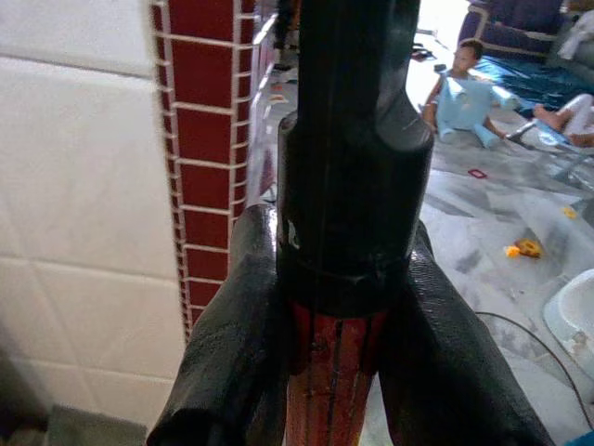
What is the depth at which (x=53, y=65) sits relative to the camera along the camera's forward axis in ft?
0.964

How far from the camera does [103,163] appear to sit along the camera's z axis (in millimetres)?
349

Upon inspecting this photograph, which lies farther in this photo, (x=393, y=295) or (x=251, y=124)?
(x=251, y=124)

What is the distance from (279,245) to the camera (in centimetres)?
6.6

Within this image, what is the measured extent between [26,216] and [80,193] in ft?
0.270

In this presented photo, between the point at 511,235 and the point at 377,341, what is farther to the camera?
the point at 511,235

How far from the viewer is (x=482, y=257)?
1.260m

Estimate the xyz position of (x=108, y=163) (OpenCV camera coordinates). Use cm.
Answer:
(-17.7, -5.6, 34.8)

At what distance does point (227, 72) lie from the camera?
26.8 cm

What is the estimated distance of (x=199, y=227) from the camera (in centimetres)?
37.0

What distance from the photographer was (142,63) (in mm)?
285

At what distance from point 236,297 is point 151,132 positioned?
0.298 m

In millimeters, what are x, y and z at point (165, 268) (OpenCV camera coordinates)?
(-154, 51, 434)

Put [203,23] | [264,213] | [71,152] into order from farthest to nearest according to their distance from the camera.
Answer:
[71,152], [203,23], [264,213]

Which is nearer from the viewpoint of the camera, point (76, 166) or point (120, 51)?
point (120, 51)

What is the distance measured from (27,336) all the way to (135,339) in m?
0.174

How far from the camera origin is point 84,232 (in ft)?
1.350

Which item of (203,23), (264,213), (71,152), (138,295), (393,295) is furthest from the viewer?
(138,295)

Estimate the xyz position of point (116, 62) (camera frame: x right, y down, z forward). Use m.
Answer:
(-0.140, -0.122, 0.287)

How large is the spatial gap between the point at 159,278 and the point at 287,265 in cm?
42.1

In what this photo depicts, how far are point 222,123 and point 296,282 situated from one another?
9.95 inches

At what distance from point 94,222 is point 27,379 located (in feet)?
1.481

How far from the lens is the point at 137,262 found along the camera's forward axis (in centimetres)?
43.4
